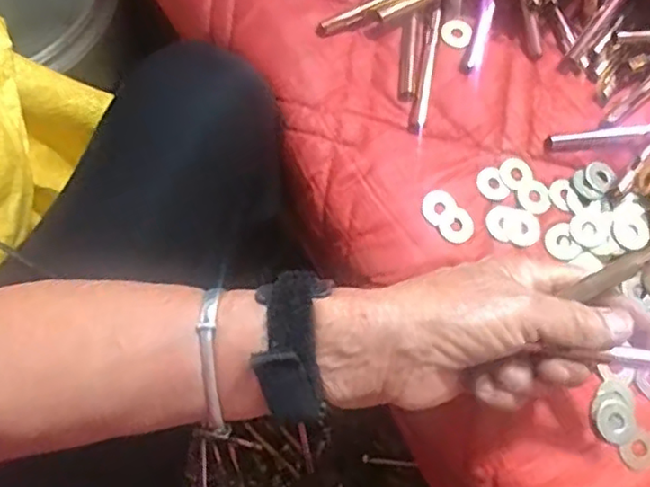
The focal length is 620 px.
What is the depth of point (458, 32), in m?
0.42
